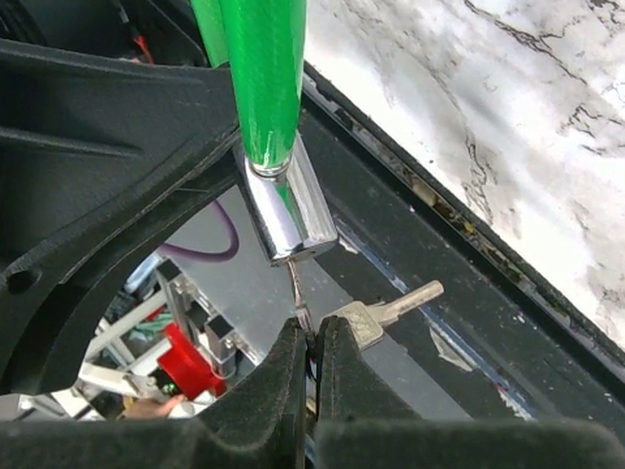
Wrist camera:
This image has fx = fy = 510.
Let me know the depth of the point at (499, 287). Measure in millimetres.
240 mm
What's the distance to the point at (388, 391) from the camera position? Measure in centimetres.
8.6 cm
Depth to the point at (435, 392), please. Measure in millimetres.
350 mm
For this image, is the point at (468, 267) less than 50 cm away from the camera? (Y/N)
Y
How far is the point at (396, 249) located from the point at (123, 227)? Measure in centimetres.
17.1 cm
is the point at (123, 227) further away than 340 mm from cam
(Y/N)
N
